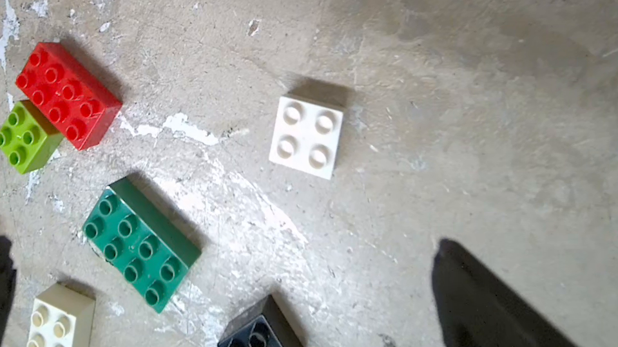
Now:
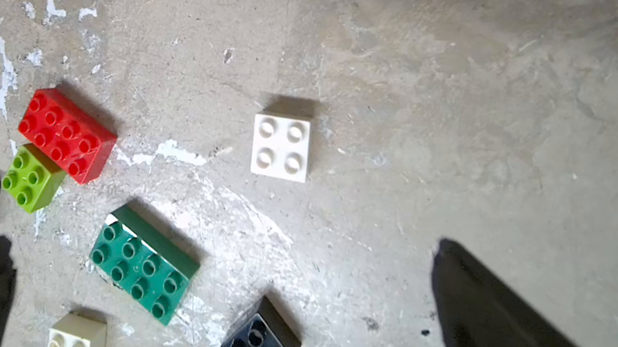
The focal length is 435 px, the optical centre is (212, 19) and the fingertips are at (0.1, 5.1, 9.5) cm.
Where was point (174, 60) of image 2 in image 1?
[192, 26]
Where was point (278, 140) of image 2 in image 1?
[304, 129]
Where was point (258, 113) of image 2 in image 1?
[282, 95]
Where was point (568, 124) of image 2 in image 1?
out of view
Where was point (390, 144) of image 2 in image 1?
[432, 147]
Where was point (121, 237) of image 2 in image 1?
[118, 212]
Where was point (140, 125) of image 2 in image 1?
[149, 94]
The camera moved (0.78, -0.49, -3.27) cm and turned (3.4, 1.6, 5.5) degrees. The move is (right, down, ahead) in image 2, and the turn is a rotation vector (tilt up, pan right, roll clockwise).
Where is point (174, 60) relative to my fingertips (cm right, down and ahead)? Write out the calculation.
In image 1: (192, 26)
Lens distortion: small
Corrected for the turn = (192, 26) rotated by (-3.4, -1.6, -5.5) degrees = (182, 54)
Shift in x = 182 - 174 = 8 px, too small to triangulate
Depth ~ 29.5 cm
Right of the camera ~ -2.6 cm
Down from the camera ~ 2.6 cm
From the fingertips = (right, down, depth) - fingertips = (-2.6, 2.6, 29.5) - (0.1, 5.1, 9.5) = (-2.7, -2.5, 20.0) cm
Between the fingers? no
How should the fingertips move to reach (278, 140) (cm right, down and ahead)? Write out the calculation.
In image 1: (304, 129)
Lens distortion: small
Corrected for the turn = (304, 129) rotated by (-3.4, -1.6, -5.5) degrees = (304, 147)
Shift in x = 304 - 278 = 26 px
Pixels from centre = 304 - 212 = 92 px
Depth = (focal length * move right - pixels from centre * move ahead) / shift = (435 * 0.78 - 92 * (-3.27)) / 26 = (339.3 - (-300.84)) / 26 = 640.14 / 26 = 24.6 cm
Right of the camera ~ 3.7 cm
Down from the camera ~ 6.4 cm
From the fingertips = (right, down, depth) - fingertips = (3.7, 6.4, 24.6) - (0.1, 5.1, 9.5) = (3.6, 1.3, 15.1) cm
Between the fingers? no
